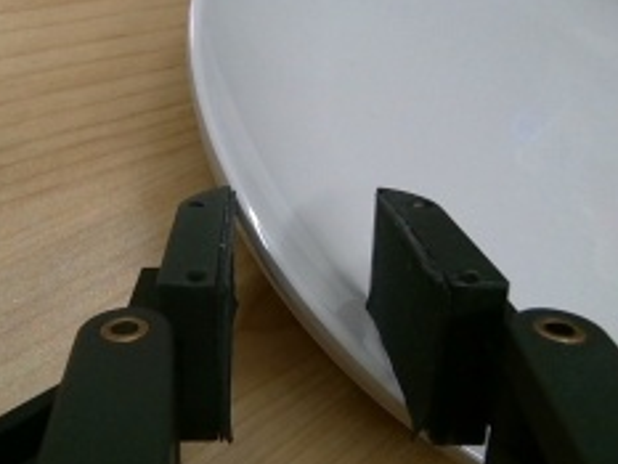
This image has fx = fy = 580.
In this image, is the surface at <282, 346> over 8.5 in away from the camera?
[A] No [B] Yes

A

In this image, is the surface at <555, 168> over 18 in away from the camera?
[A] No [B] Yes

A

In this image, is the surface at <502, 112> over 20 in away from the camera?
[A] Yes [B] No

B

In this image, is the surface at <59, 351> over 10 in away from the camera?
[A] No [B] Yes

A

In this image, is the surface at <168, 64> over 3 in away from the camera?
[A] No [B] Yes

B

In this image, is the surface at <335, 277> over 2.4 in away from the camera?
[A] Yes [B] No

A

